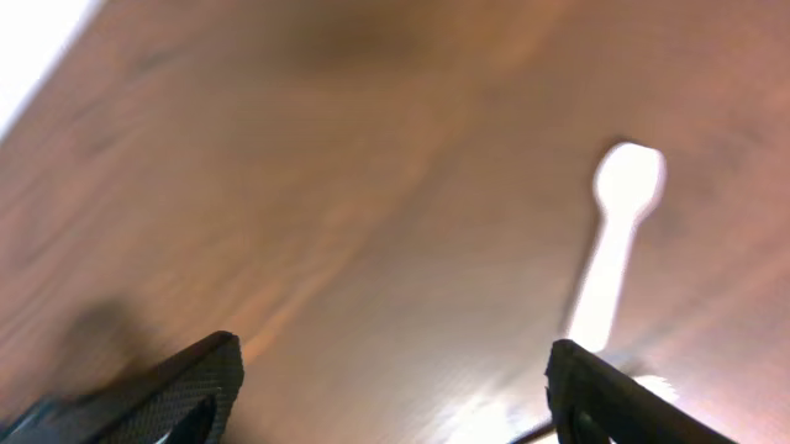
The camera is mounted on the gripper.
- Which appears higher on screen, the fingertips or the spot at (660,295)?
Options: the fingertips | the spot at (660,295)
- the spot at (660,295)
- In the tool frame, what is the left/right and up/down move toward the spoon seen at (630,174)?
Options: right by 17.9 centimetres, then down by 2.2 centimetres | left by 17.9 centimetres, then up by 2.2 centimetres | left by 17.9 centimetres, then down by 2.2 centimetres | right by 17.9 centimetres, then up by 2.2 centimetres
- right by 17.9 centimetres, then down by 2.2 centimetres
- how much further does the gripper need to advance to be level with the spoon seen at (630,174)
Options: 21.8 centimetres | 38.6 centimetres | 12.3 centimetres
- 21.8 centimetres
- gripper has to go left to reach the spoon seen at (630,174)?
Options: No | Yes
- No
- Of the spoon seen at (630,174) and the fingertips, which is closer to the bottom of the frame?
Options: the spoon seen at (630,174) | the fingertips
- the fingertips
